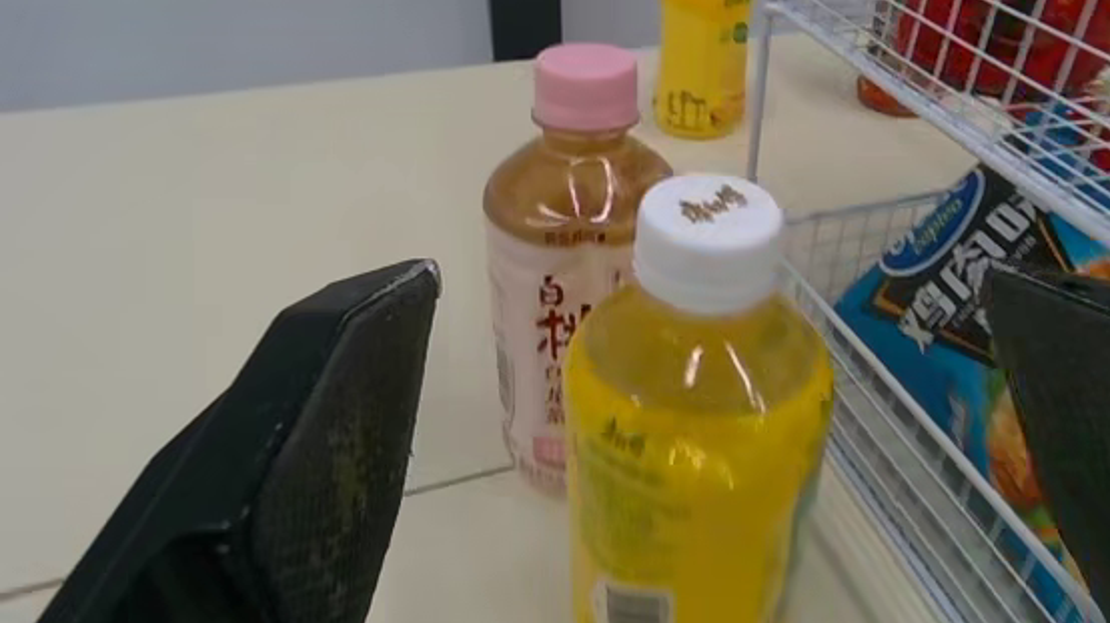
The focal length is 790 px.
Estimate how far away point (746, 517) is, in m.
0.163
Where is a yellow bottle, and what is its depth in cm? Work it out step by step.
Location: (690, 471)
Edge pixels: (566, 431), (826, 431)
Span in pixels = 826 - 566 = 260 px
Actual span ≈ 5.7 cm
Distance from the camera = focal length · actual span / span in pixels = 790 · 5.7 / 260 = 17.3 cm
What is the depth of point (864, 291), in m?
0.314
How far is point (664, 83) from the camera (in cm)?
51.6
